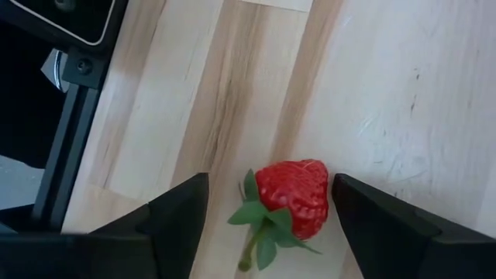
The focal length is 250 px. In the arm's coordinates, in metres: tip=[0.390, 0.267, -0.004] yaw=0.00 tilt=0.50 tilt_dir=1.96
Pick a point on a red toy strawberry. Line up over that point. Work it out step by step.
Red toy strawberry: at (283, 209)
Where the gripper would land: (272, 184)
Offset right in the image: about 0.005 m
Offset up in the image: about -0.008 m
Image right, in the arm's axes = (cos(yaw), sin(yaw)) = (cos(0.00), sin(0.00)) = (1.000, 0.000)
Image up, in the arm's axes = (-sin(yaw), cos(yaw)) = (0.000, 1.000)
Move = offset right * image right + offset up * image up = 0.005 * (1.000, 0.000) + (-0.008) * (0.000, 1.000) = (0.005, -0.008) m
Target = tip + move = (0.390, 0.267) + (0.005, -0.008) = (0.395, 0.259) m
Length of the move = sqrt(0.005^2 + (-0.008)^2) = 0.009 m
Lined up already (within 0.02 m)? 0.009 < 0.02, so yes
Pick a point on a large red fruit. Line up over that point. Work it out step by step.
Large red fruit: at (291, 181)
Where the gripper would land: (272, 184)
Offset right in the image: about 0.008 m
Offset up in the image: about 0.002 m
Image right, in the arm's axes = (cos(yaw), sin(yaw)) = (cos(0.00), sin(0.00)) = (1.000, 0.000)
Image up, in the arm's axes = (-sin(yaw), cos(yaw)) = (0.000, 1.000)
Move = offset right * image right + offset up * image up = 0.008 * (1.000, 0.000) + 0.002 * (0.000, 1.000) = (0.008, 0.002) m
Target = tip + move = (0.390, 0.267) + (0.008, 0.002) = (0.398, 0.269) m
Length of the move = sqrt(0.008^2 + 0.002^2) = 0.008 m
Lined up already (within 0.02 m)? 0.008 < 0.02, so yes
